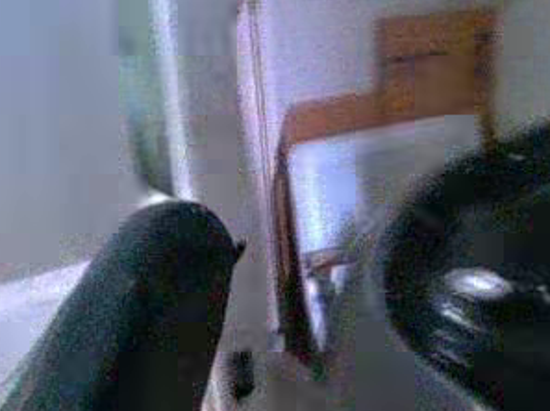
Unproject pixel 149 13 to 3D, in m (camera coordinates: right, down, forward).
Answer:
(-0.052, -0.080, 0.320)

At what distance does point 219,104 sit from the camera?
0.35 metres

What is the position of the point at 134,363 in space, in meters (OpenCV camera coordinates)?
(-0.013, 0.015, 0.071)

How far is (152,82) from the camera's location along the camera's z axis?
1.083ft

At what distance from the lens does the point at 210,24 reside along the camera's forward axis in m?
0.34

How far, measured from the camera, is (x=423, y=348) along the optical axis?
304 mm

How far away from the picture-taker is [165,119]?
0.33 meters

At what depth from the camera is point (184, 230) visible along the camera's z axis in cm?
9.4

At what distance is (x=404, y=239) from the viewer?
1.157 feet

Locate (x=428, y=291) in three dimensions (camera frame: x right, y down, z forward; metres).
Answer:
(0.070, 0.039, 0.335)

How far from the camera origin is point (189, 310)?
0.09m

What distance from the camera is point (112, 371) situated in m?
0.07
